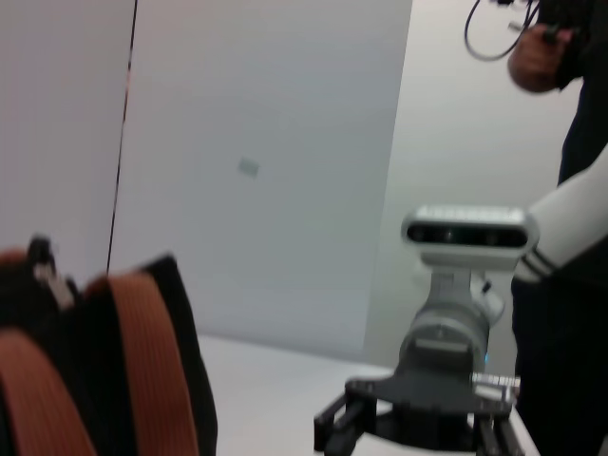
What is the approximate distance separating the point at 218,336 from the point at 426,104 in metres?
1.02

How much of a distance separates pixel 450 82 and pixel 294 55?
0.90m

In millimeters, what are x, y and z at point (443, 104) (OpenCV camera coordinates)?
(405, -353, 1620)

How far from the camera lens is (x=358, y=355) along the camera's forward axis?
865 millimetres

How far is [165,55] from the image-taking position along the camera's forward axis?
2.814ft

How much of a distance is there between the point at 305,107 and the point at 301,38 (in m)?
0.10

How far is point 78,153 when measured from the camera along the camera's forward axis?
78.0 cm

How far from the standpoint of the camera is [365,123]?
830mm

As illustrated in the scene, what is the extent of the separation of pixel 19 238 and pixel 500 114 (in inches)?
51.78

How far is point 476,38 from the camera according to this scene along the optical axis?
158.8cm

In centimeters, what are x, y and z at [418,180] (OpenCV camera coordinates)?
(34.4, -14.4, 164.9)

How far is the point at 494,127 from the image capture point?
161.2 centimetres

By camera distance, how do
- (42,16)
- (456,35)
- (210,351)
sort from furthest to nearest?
(456,35), (210,351), (42,16)

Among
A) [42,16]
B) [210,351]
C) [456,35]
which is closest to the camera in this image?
[42,16]

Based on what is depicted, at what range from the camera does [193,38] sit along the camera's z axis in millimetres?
850

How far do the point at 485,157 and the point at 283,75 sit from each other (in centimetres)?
95.6

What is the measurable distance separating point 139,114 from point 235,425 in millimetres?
500

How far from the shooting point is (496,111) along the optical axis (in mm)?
1607

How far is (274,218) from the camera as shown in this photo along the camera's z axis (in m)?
0.86

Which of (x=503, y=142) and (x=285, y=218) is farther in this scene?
(x=503, y=142)

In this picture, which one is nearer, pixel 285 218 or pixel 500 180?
pixel 285 218

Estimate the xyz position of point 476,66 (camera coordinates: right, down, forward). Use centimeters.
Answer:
(49.0, -45.3, 160.2)

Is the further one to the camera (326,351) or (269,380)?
(326,351)
